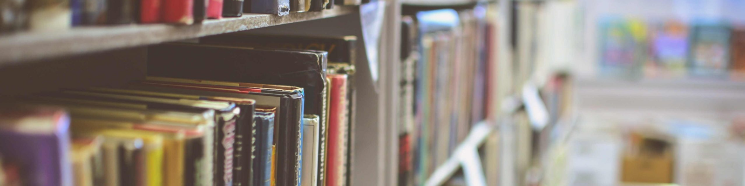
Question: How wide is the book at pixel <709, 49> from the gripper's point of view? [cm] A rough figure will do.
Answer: My estimate is 18 centimeters.

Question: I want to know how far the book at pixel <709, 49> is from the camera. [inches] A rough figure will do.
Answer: About 193 inches from the camera.

